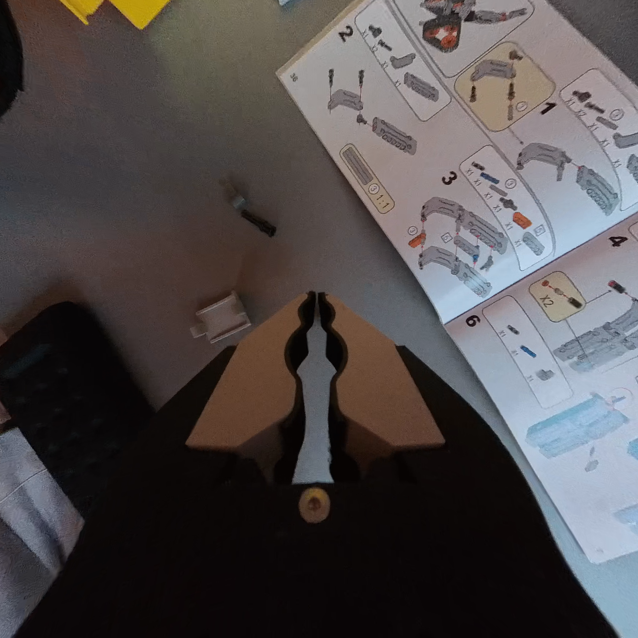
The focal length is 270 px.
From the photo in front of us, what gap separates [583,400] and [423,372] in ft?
0.469

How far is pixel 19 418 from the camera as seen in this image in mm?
200

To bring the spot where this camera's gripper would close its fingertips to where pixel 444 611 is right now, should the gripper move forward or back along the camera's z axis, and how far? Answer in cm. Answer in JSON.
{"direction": "back", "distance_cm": 11.4}

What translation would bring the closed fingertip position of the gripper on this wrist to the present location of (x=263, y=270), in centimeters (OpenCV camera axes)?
(-3.5, -1.9, 2.5)

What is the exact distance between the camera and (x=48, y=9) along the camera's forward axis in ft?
0.573

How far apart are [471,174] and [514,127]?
2.9 centimetres

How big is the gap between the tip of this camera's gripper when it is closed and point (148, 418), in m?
0.158

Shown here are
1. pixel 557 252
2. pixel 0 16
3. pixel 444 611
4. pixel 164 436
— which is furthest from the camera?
pixel 557 252

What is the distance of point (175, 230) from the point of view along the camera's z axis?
18.3 centimetres

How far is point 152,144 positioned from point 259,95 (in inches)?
3.08

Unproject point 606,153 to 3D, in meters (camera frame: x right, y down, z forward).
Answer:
(0.136, -0.078, 0.126)

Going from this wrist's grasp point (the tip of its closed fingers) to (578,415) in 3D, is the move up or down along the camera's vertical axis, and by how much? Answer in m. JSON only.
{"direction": "down", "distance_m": 0.070}

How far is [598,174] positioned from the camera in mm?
128

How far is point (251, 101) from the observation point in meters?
0.164

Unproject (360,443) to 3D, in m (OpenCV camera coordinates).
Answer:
(0.011, 0.032, 0.068)

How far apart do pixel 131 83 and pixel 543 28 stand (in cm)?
23.6

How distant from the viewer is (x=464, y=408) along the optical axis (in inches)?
2.89

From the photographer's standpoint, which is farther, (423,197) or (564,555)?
(564,555)

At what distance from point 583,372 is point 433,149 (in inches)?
5.94

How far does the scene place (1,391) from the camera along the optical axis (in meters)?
0.199

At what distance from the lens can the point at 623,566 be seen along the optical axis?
0.557 ft

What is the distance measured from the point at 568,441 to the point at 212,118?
296 mm

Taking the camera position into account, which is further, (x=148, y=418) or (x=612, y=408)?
(x=148, y=418)

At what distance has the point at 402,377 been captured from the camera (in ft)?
0.272

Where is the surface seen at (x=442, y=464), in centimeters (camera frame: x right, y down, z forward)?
(2.8, 3.3, 6.0)

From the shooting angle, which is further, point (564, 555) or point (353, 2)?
point (564, 555)

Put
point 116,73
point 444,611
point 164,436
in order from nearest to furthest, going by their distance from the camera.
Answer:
point 444,611 < point 164,436 < point 116,73
